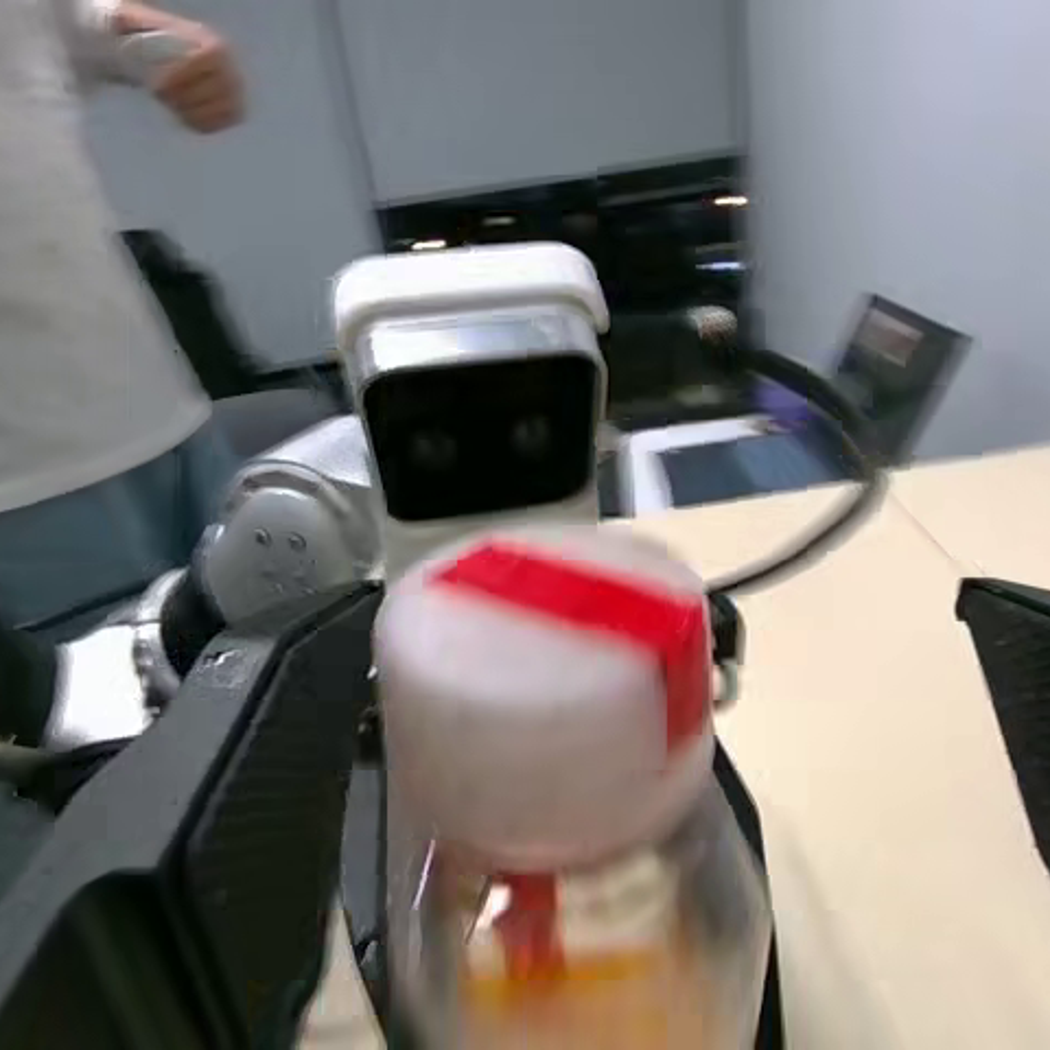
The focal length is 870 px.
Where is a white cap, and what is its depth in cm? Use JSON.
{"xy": [541, 655], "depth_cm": 9.0}
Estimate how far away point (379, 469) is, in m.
0.15
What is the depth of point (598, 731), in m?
0.09
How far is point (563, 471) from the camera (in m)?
0.16
